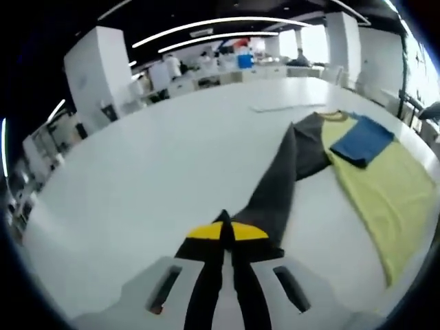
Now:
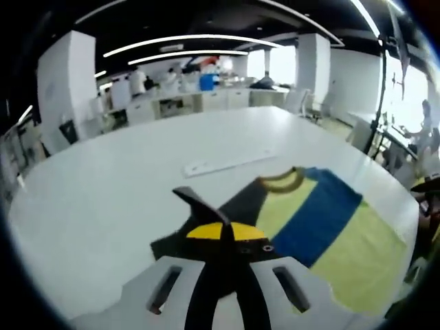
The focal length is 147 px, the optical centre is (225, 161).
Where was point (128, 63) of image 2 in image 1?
[158, 51]
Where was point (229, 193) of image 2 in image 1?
[295, 119]
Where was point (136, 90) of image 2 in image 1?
[173, 74]
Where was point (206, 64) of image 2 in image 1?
[238, 46]
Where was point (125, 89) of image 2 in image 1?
[164, 72]
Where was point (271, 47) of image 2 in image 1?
[301, 27]
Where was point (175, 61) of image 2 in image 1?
[207, 45]
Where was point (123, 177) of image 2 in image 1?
[195, 118]
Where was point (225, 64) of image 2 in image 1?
[257, 45]
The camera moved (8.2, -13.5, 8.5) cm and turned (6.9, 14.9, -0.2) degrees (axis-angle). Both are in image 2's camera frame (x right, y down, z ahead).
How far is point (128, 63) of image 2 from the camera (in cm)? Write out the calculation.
Match in image 1: (158, 51)
Lens distortion: too large to triangulate
Depth by eye ~ 410.4 cm
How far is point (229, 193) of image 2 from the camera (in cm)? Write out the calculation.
Match in image 1: (295, 119)
Lens distortion: too large to triangulate
Depth by eye ~ 31.0 cm
